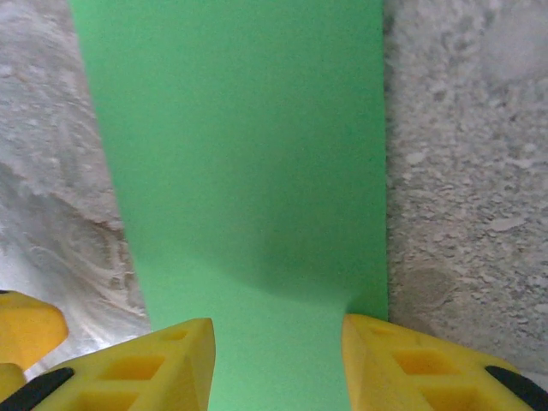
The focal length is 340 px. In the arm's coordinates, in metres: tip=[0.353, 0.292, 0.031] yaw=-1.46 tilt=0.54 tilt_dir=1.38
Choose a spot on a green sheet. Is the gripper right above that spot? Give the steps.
Green sheet: at (241, 107)
Spot straight below the gripper: (297, 310)
Error right in the picture ~ -0.015 m
Error up in the picture ~ 0.061 m
Picture right, in the arm's axes = (cos(yaw), sin(yaw)) = (cos(-1.46), sin(-1.46)) = (0.111, -0.994)
Picture up, in the arm's axes = (-sin(yaw), cos(yaw)) = (0.994, 0.111)
Move = error right * picture right + error up * picture up = -0.015 * (0.111, -0.994) + 0.061 * (0.994, 0.111) = (0.059, 0.022) m
Target = tip + move = (0.353, 0.292) + (0.059, 0.022) = (0.412, 0.314) m
Length of the move = sqrt(0.059**2 + 0.022**2) = 0.063 m
Lined up (within 0.02 m)? 0.063 >= 0.02, so no
